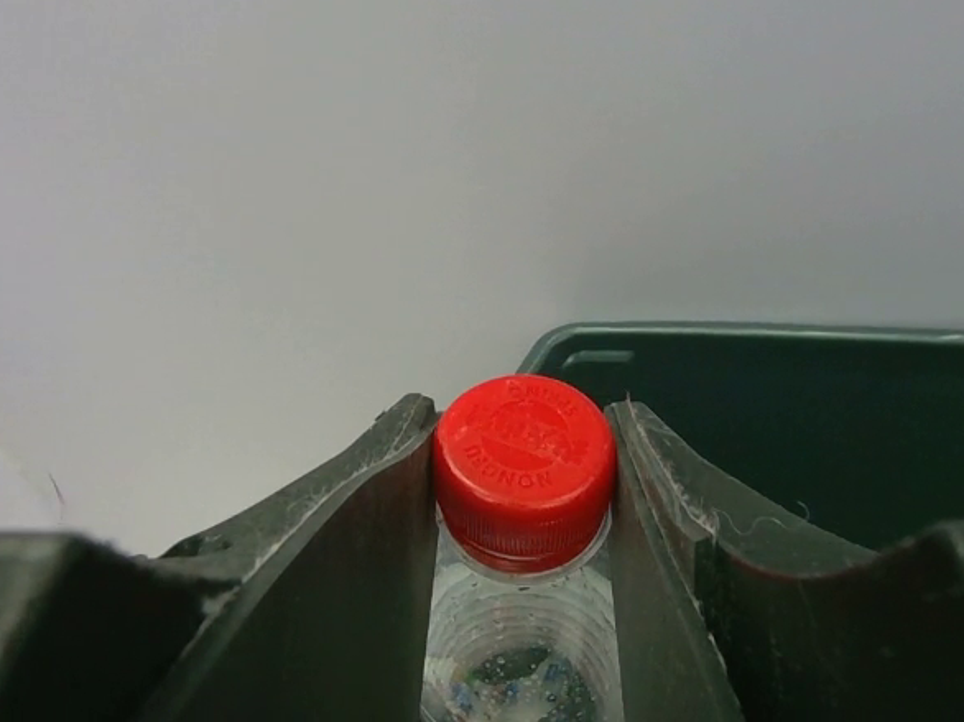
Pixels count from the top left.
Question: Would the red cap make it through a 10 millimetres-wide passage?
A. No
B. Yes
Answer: A.

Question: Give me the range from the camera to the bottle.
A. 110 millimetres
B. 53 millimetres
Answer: A.

